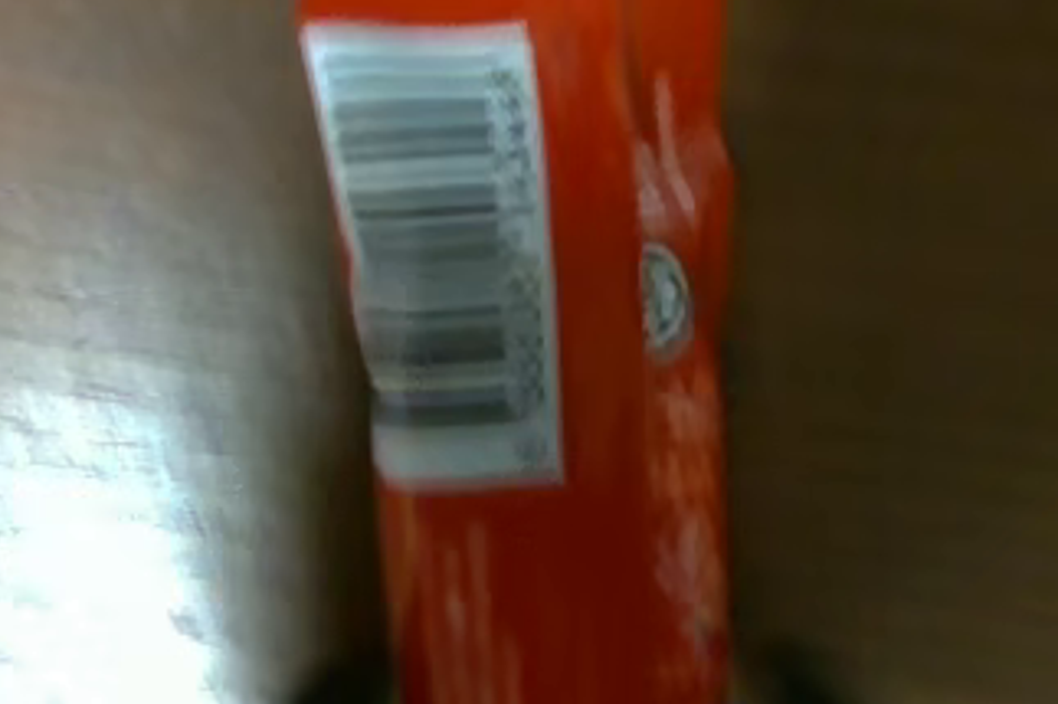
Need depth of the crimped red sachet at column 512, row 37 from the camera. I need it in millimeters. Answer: 79 mm
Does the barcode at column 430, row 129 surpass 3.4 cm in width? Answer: no
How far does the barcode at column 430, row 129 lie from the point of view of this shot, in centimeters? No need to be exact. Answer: 8 cm
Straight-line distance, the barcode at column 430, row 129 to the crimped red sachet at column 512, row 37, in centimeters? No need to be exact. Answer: 1 cm
